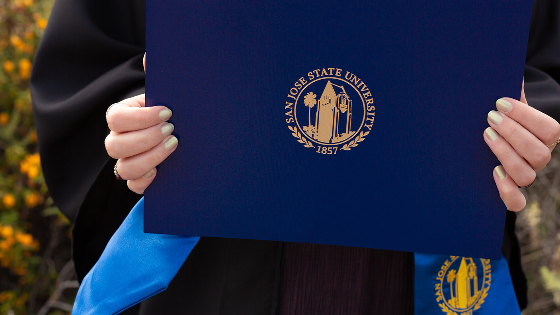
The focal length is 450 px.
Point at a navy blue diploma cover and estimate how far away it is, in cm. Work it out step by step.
Position in the image: (332, 99)
Edge pixels: (147, 83), (516, 96)
Apparent span = √((516 − 147)² + (96 − 83)²) = 369 px
Real span ≈ 29.2 cm
Distance = focal length × real span ÷ apparent span = 450 × 29.2 ÷ 369 = 35.6 cm
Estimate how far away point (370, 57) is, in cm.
35.2
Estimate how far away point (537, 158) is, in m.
0.351
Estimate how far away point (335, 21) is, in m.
0.348
